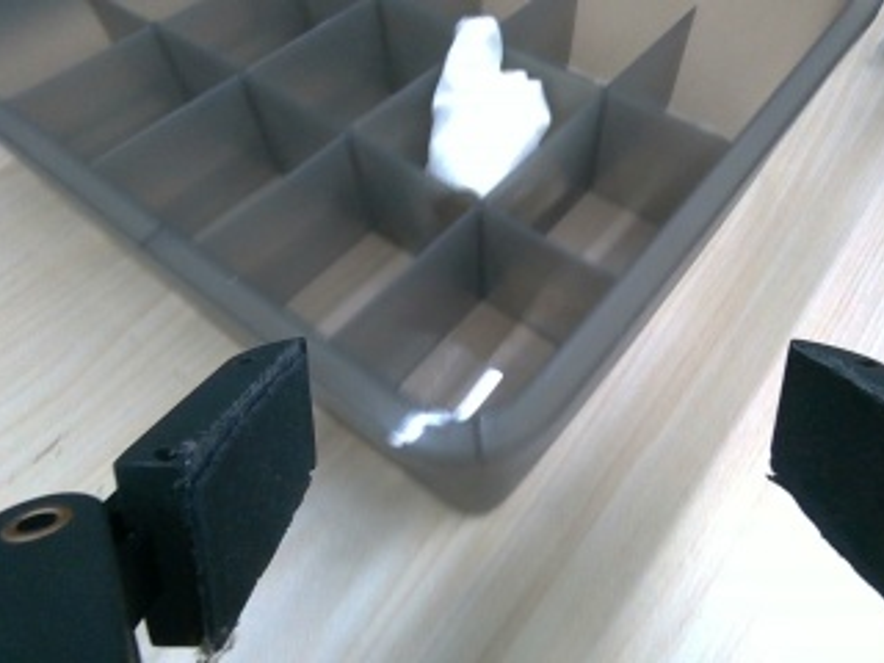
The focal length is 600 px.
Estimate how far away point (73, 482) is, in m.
0.192
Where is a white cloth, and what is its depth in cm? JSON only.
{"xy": [490, 106], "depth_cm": 21.6}
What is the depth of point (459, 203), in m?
0.194
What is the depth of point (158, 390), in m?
0.210
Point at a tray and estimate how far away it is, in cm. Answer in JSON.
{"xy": [222, 117], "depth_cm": 23.4}
